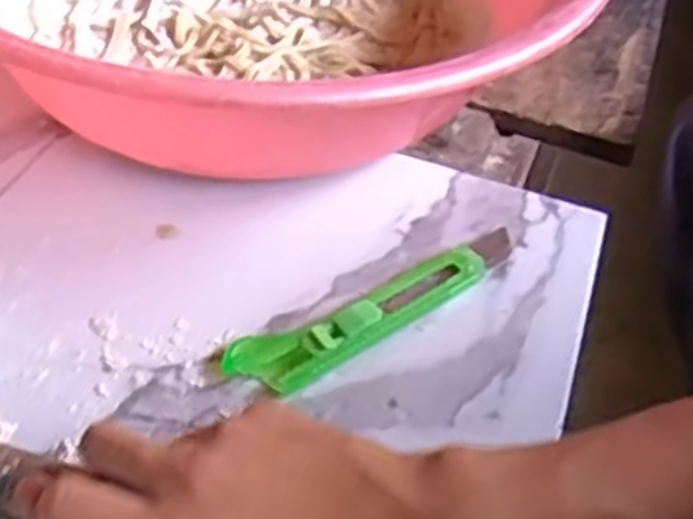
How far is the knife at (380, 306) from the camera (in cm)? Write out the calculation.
Edges: (219, 372), (509, 250)
Physical size across the view: about 15.6 cm
Size in the image = sqrt((509 - 219)^2 + (372 - 250)^2) = 315 px
Focal length: about 960 px
Depth = focal length * physical size / size in the image = 960 * 15.6 / 315 = 47.5 cm
